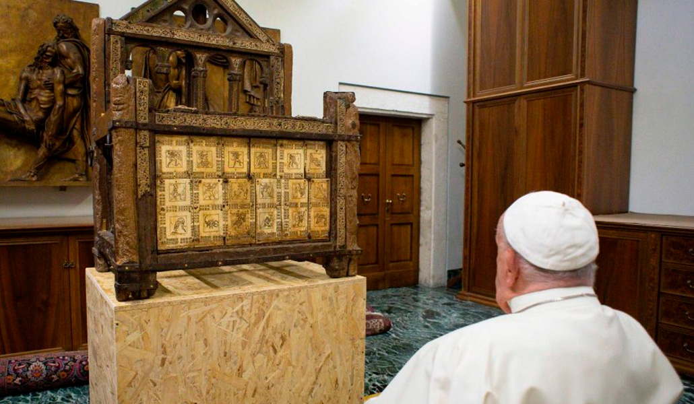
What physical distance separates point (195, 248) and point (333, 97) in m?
0.88

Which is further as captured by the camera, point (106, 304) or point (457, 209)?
point (457, 209)

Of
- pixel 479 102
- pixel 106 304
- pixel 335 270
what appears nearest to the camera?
pixel 106 304

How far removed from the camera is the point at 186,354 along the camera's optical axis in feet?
6.39

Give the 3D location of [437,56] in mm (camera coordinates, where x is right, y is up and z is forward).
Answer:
(1134, 1817, 6469)

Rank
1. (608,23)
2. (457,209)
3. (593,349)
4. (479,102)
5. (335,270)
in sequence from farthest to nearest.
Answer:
(457,209) > (479,102) > (608,23) > (335,270) > (593,349)

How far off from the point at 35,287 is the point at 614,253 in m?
4.44

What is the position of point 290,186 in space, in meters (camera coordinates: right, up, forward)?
(-0.24, 0.07, 2.21)

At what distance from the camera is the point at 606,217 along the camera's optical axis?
14.5 ft

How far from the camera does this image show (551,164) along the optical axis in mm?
4887

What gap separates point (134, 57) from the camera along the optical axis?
14.2 ft

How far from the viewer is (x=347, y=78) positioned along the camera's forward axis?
5.69 meters

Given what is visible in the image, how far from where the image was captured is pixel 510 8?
5238 mm

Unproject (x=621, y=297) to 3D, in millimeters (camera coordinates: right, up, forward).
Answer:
(2211, -773, 4164)

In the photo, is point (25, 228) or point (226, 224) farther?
point (25, 228)

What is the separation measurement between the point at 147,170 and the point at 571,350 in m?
1.51

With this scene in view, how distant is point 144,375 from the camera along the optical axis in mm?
1865

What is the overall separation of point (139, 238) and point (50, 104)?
111 inches

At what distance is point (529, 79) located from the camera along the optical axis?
16.7 feet

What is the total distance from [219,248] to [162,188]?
33 cm

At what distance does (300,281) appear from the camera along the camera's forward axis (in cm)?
227

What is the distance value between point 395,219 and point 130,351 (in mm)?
4878

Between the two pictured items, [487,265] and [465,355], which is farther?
[487,265]
